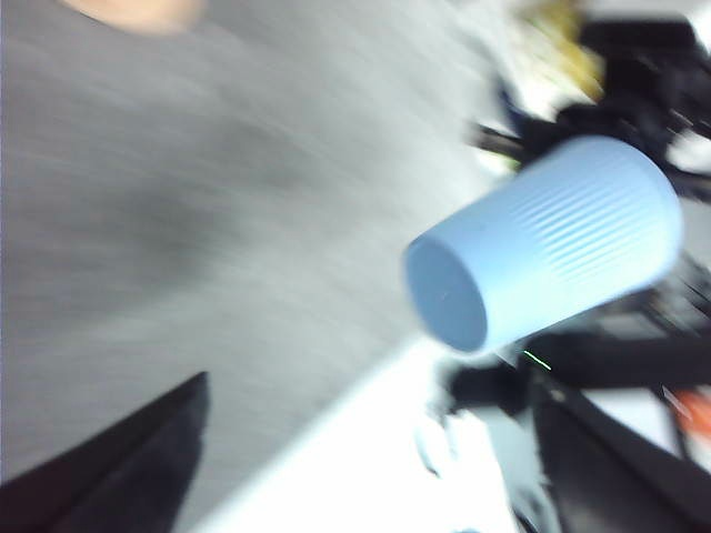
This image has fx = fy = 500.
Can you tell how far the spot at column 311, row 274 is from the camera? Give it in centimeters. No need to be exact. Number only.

41

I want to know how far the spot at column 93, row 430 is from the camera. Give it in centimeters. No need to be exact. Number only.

24

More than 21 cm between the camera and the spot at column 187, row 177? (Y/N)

Y

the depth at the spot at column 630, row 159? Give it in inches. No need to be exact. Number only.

7

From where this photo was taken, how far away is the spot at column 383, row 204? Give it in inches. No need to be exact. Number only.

22

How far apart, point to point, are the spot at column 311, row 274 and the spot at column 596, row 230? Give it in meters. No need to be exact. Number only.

0.27

